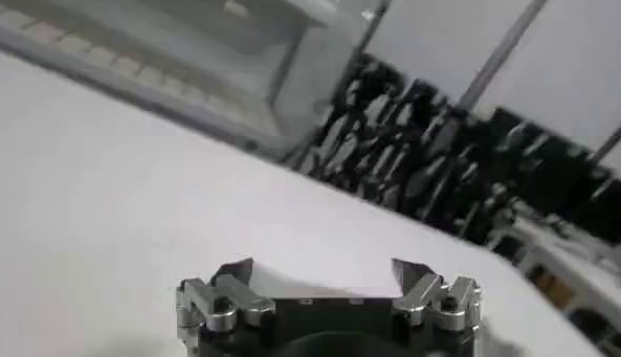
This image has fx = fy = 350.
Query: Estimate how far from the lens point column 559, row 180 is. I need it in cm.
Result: 158.2 cm
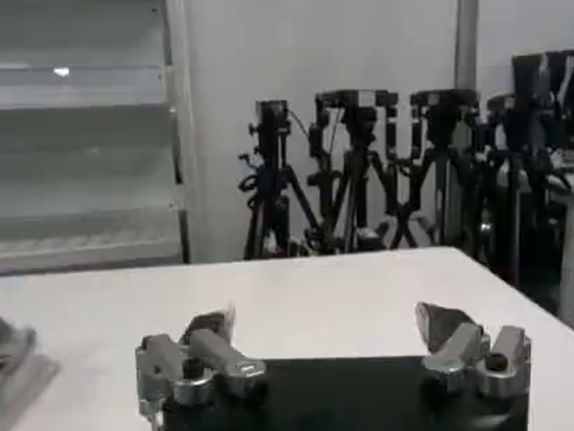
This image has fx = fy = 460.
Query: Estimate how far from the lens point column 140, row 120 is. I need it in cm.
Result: 143.8 cm
